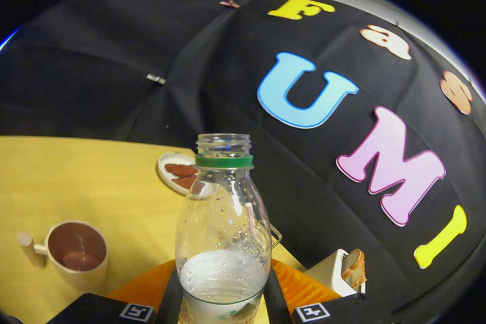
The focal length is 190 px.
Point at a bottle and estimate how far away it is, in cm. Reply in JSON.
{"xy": [223, 240], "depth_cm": 9.4}
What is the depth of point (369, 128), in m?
0.44
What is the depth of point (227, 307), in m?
0.09
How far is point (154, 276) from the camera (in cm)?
10.9
